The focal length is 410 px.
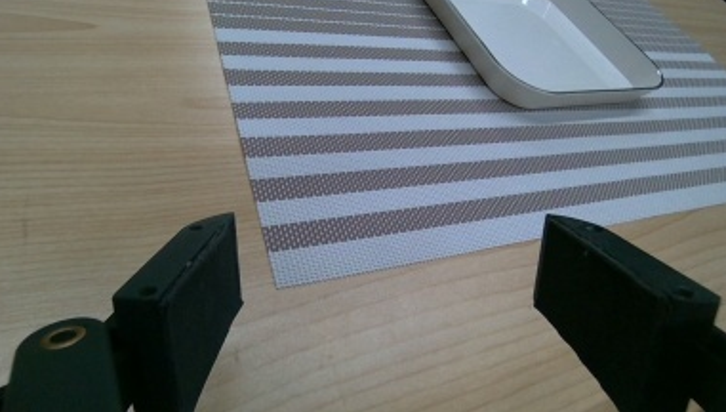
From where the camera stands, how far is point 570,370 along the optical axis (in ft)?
0.525

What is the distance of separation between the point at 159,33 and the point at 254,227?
0.120m

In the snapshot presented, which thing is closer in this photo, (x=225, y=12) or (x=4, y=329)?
(x=4, y=329)

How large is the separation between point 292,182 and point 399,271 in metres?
0.058

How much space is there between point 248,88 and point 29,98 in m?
0.087

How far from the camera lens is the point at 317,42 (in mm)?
235

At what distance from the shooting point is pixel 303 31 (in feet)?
0.781

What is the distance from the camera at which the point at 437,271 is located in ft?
0.552

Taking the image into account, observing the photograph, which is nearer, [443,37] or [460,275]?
[460,275]

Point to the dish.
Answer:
[538, 39]

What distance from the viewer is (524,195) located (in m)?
0.212

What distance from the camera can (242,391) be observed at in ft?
0.400

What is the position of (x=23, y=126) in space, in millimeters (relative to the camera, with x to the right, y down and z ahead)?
(-128, -30, 151)

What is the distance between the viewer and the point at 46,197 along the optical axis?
0.138 m

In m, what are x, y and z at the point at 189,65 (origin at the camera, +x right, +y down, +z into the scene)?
(-0.083, -0.067, 0.195)

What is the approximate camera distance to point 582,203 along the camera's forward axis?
223mm

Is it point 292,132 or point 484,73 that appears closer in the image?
point 292,132

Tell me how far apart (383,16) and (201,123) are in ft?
0.510
